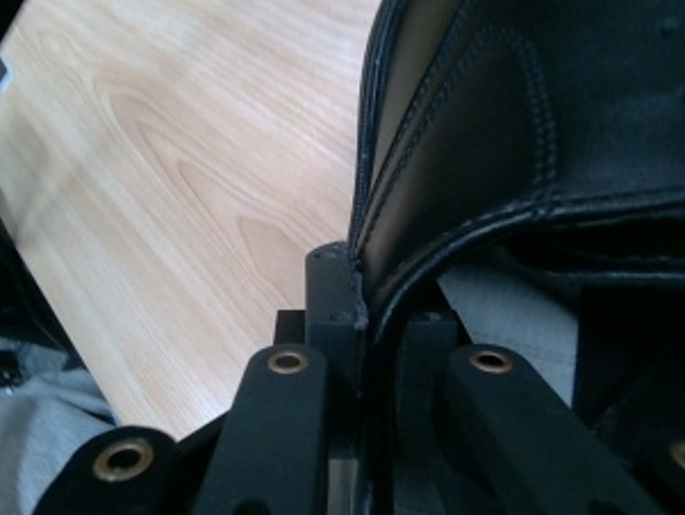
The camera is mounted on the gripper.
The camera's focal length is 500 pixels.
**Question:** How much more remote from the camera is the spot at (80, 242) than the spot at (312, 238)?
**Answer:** 3.0 inches

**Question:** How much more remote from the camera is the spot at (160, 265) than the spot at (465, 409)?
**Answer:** 7.9 inches

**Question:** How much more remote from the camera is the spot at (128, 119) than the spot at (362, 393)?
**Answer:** 8.7 inches

